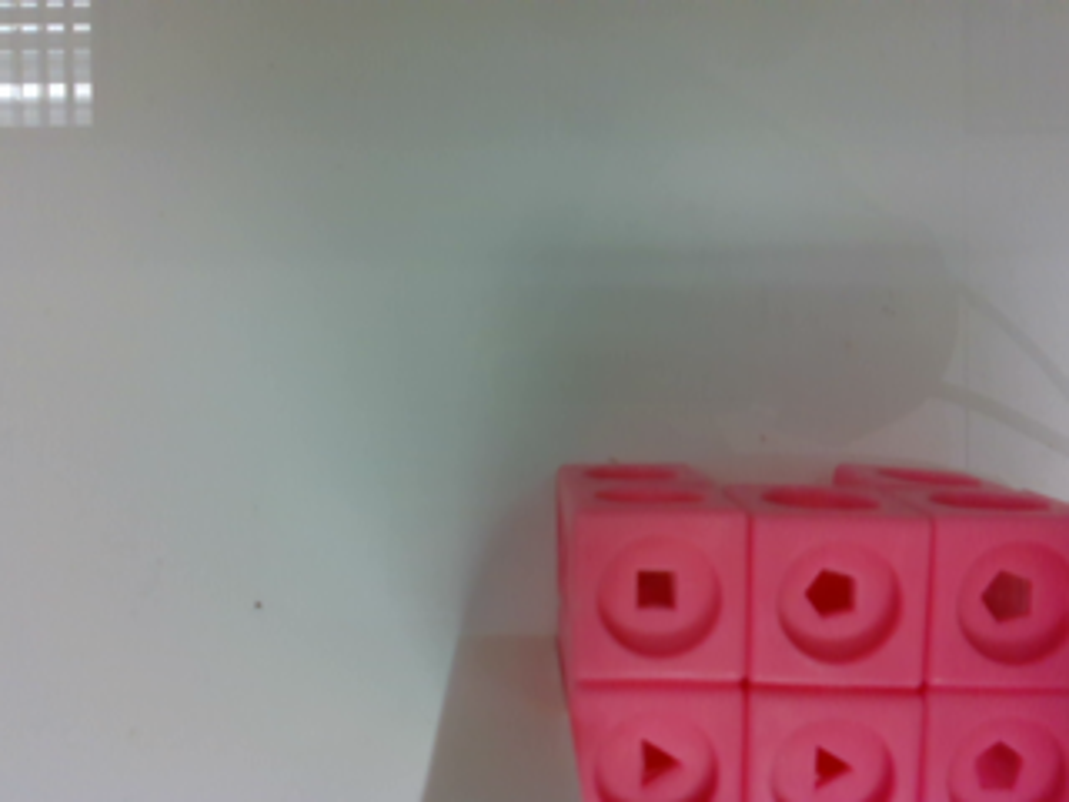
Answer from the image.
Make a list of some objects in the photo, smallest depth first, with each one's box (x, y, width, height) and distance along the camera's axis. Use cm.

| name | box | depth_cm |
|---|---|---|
| pink plastic cube block | [571, 685, 174, 117] | 11.4 |
| pink plastic cube block | [561, 468, 187, 214] | 11.4 |
| pink plastic cube block | [748, 688, 174, 114] | 11.4 |
| pink plastic cube block | [922, 692, 147, 110] | 11.4 |
| pink plastic cube block | [899, 491, 170, 197] | 11.5 |
| pink plastic cube block | [728, 488, 204, 200] | 11.6 |
| pink plastic cube block | [835, 464, 164, 27] | 14.6 |

